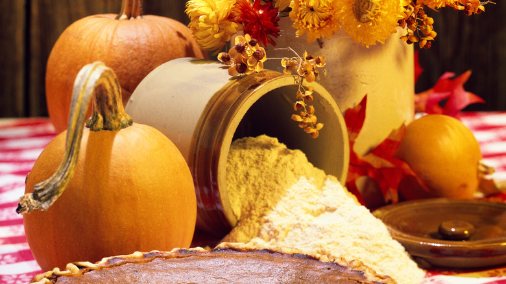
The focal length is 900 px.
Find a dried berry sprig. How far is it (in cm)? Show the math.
Location: (302, 66)
Edge pixels: (235, 41), (322, 123)
Size in the image = √((322 - 235)² + (123 - 41)²) = 120 px
Physical size ≈ 12.9 cm
Depth = focal length · physical size / size in the image = 900 · 12.9 / 120 = 96.8 cm
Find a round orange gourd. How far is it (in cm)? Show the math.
Location: (108, 187)
Edge pixels: (45, 269), (150, 127)
Size in the image = √((150 - 45)² + (269 - 127)²) = 177 px
Physical size ≈ 16.3 cm
Depth = focal length · physical size / size in the image = 900 · 16.3 / 177 = 82.9 cm
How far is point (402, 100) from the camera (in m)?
1.14
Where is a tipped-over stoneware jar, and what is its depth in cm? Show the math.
Location: (231, 118)
Edge pixels: (126, 106), (348, 143)
Size in the image = √((348 - 126)² + (143 - 106)²) = 225 px
Physical size ≈ 24.6 cm
Depth = focal length · physical size / size in the image = 900 · 24.6 / 225 = 98.4 cm
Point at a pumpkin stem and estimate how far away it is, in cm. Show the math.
Location: (76, 118)
Edge pixels: (28, 212), (113, 72)
Size in the image = √((113 - 28)² + (212 - 72)²) = 164 px
Physical size ≈ 13.5 cm
Depth = focal length · physical size / size in the image = 900 · 13.5 / 164 = 74.1 cm
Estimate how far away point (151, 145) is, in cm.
85.3
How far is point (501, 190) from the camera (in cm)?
114.9
